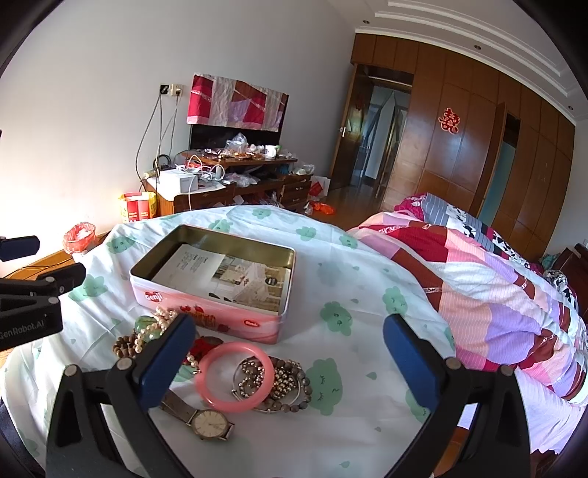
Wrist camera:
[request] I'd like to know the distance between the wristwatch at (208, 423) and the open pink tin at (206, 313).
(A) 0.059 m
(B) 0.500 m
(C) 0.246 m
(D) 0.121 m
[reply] D
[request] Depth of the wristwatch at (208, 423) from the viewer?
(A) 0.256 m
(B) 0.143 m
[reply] B
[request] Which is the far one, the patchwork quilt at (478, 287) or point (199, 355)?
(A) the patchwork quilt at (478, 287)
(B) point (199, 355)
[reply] A
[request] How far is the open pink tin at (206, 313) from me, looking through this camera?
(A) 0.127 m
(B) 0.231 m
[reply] B
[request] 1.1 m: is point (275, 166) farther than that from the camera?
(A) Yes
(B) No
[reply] A
